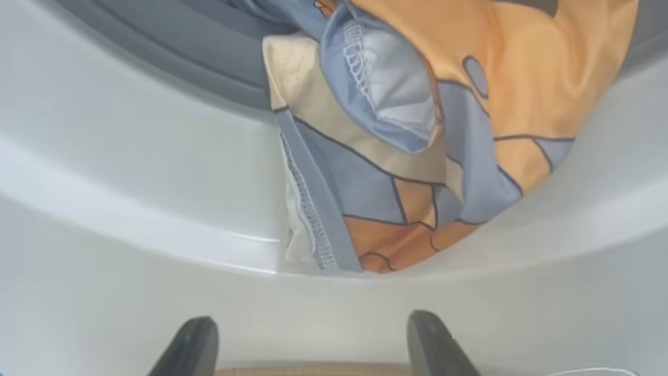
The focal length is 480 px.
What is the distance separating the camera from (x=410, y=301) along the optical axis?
0.822 feet

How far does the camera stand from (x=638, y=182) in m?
0.216

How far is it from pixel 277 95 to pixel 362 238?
0.067 metres

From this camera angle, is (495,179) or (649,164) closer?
(495,179)

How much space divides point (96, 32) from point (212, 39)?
0.128 ft

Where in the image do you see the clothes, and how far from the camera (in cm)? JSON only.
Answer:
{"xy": [444, 84], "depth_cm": 14.2}

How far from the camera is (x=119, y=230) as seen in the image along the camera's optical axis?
21.4 cm

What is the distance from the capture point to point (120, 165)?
0.205 metres

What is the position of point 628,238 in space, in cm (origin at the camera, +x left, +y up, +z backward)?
(-13.4, -2.3, -22.0)

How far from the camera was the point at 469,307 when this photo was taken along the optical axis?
0.255m

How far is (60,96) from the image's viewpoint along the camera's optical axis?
18.3cm

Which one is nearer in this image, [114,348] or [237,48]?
[237,48]

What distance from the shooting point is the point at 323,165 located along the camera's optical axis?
0.607 ft

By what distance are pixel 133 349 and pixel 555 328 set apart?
24.9 cm

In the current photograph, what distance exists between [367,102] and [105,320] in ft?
0.643

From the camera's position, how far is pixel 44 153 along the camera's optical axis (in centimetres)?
19.9

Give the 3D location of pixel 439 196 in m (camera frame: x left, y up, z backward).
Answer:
(-0.041, -0.004, -0.188)

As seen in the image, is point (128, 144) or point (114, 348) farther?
point (114, 348)
